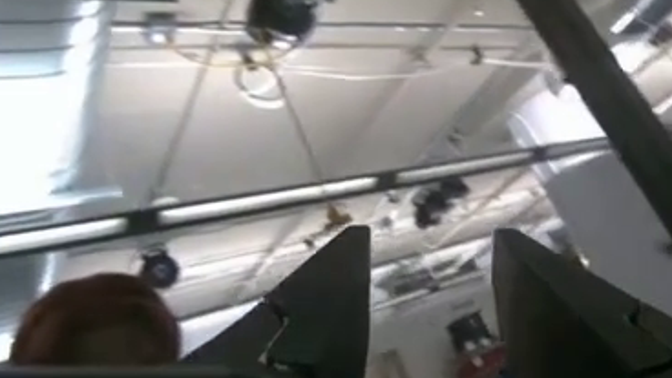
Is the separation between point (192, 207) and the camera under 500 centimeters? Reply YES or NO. YES
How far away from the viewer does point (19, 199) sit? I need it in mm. I'd estimate 2449 millimeters.
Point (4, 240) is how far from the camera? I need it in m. It's 2.245 meters away.
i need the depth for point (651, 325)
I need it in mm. Estimated at 67 millimeters.
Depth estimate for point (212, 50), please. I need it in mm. It's roughly 2857 millimeters from the lens.
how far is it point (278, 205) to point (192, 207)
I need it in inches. Somewhere around 16.4 inches.
